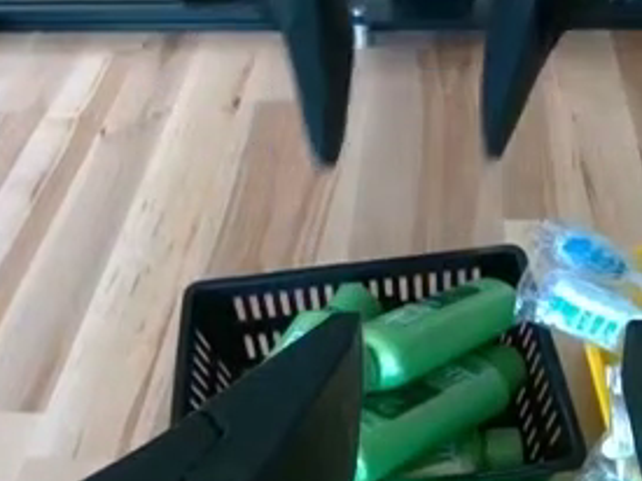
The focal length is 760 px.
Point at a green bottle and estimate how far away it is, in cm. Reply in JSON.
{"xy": [419, 335], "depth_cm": 29.7}
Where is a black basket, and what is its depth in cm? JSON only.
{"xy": [239, 309], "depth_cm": 34.9}
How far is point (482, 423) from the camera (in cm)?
30.8
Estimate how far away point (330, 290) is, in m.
0.348
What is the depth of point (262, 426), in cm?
7.3
